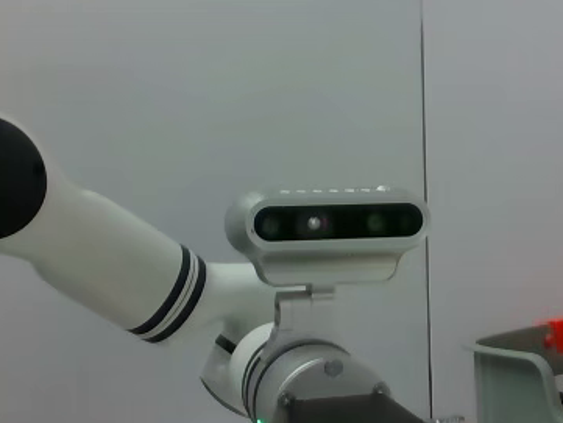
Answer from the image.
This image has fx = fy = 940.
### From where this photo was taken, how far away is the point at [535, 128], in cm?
About 72.1 centimeters.

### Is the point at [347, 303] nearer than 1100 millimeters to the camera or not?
yes

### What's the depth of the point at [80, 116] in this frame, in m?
About 0.722 meters.

